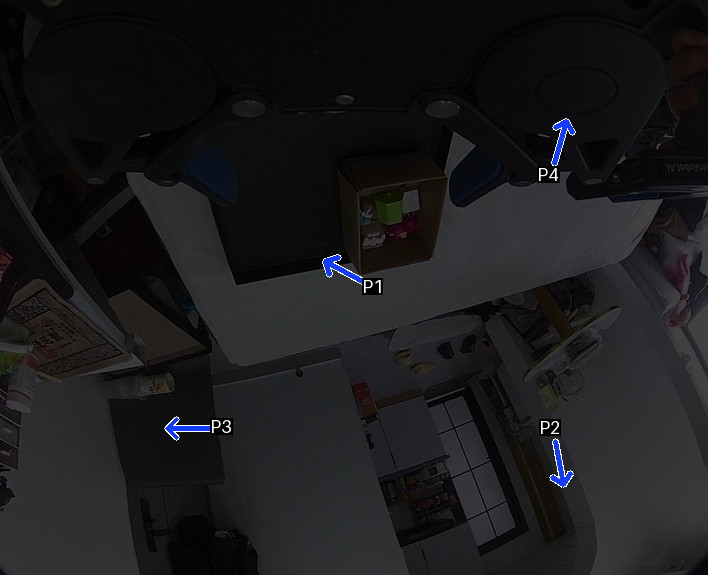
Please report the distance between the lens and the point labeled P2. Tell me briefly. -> Approximately 57.1 inches.
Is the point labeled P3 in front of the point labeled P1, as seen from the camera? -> no
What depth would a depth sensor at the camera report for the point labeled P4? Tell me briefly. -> Its depth is about 2.0 inches.
